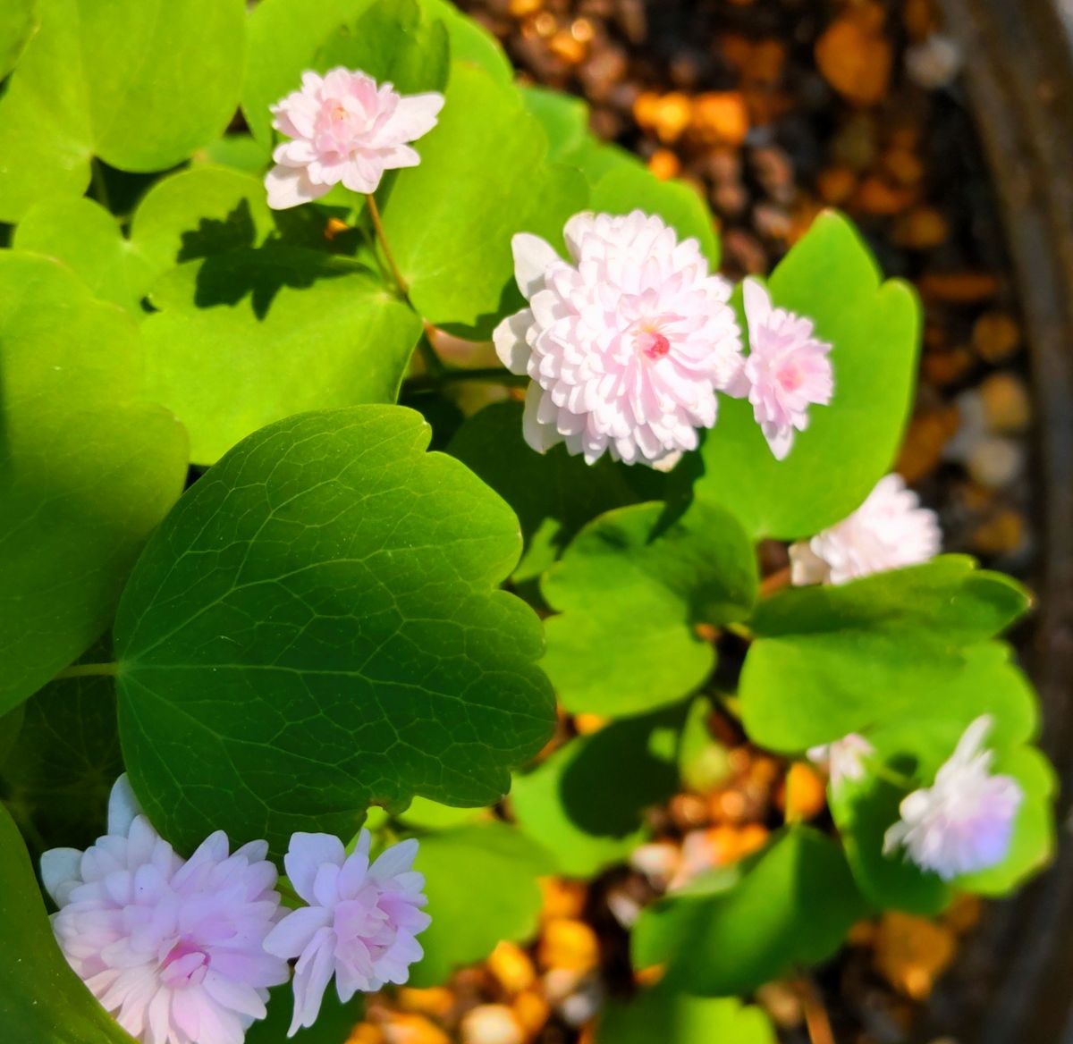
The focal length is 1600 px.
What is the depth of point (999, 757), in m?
0.139
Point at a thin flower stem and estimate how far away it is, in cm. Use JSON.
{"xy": [386, 247], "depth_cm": 11.4}
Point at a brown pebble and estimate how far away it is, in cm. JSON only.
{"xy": [958, 287], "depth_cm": 18.4}
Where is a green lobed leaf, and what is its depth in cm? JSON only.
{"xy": [327, 637], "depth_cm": 10.4}
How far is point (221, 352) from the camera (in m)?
0.115
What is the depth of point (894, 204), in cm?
18.6
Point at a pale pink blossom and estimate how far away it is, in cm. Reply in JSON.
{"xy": [619, 339], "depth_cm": 10.2}
